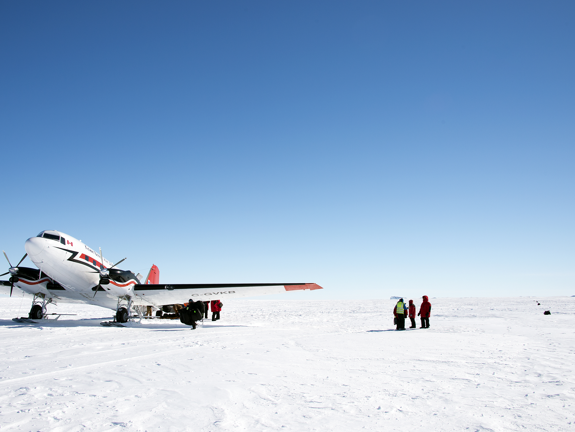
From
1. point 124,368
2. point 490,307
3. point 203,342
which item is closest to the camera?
point 124,368

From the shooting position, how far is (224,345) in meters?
11.6

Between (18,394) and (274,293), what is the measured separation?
56.0 ft

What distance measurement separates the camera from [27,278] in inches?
770

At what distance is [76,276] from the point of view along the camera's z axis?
18.6 metres

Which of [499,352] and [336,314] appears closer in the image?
[499,352]

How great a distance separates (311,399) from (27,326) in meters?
17.8

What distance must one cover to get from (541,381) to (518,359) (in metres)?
2.63

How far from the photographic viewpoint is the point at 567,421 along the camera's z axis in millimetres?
4758

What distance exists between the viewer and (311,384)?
6.39 m

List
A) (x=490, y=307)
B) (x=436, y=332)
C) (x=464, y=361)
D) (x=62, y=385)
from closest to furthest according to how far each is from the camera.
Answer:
(x=62, y=385)
(x=464, y=361)
(x=436, y=332)
(x=490, y=307)

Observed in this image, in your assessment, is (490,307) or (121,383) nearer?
(121,383)

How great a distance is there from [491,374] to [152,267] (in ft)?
94.1

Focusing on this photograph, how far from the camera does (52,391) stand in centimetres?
552

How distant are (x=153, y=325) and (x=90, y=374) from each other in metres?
14.7

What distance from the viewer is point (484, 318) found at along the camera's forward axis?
25.5m

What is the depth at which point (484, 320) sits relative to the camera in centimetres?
2421

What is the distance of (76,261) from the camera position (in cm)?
1823

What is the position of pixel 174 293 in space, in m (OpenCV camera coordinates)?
(-6.44, 4.38, 20.65)

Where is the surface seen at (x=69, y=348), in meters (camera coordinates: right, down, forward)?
(-6.13, 3.74, 10.11)

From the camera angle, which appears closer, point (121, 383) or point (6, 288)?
point (121, 383)

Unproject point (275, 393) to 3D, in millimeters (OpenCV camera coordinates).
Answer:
(-191, 2732, 5728)

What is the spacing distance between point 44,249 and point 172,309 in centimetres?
1458
